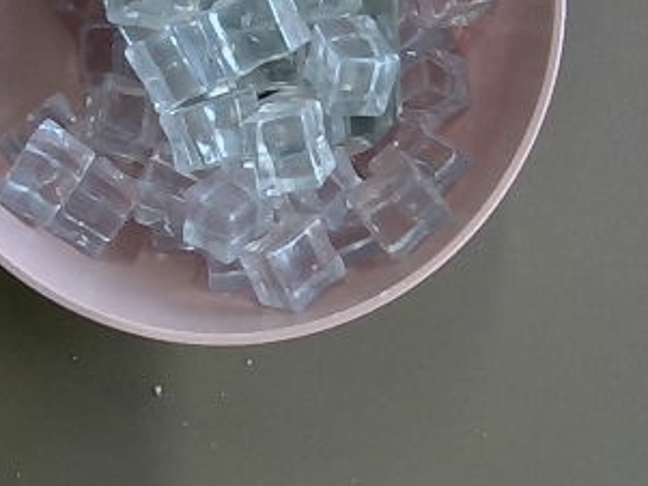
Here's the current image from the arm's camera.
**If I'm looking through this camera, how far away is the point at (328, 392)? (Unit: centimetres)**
Its depth is about 38.7 cm.

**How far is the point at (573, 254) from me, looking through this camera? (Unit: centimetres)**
The point at (573, 254) sits about 38.7 cm away.

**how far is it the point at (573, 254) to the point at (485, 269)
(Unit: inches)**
approx 1.4 in

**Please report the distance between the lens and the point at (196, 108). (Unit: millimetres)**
That's 300 mm.

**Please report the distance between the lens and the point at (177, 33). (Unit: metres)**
Around 0.296 m.

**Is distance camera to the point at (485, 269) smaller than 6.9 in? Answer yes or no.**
No.

